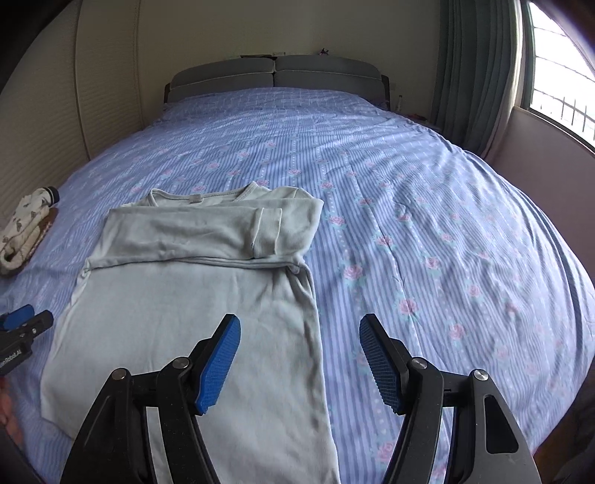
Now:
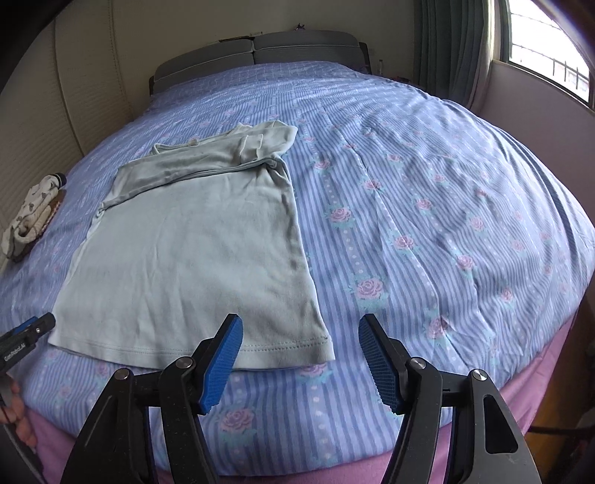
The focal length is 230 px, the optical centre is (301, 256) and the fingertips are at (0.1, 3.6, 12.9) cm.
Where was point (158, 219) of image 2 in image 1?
[152, 316]
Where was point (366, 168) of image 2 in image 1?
[402, 280]
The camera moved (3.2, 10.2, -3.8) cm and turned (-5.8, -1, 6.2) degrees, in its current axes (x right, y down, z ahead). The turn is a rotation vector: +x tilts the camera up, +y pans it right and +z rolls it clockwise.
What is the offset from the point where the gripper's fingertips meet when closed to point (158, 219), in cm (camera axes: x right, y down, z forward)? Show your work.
In image 1: (152, 316)
Lens distortion: too large to triangulate
Depth ~ 23.6 cm
Right of the camera ~ -17.1 cm
Down from the camera ~ -4.4 cm
From the fingertips = (right, down, depth) - fingertips = (-17.1, -4.4, 23.6) - (0.1, 3.6, 12.9) = (-17.2, -8.0, 10.7) cm
Between the fingers? no
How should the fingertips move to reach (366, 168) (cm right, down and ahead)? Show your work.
In image 1: (402, 280)
Lens distortion: too large to triangulate
Depth ~ 26.6 cm
Right of the camera ~ 8.2 cm
Down from the camera ~ -11.1 cm
From the fingertips = (right, down, depth) - fingertips = (8.2, -11.1, 26.6) - (0.1, 3.6, 12.9) = (8.1, -14.7, 13.7) cm
Between the fingers? no
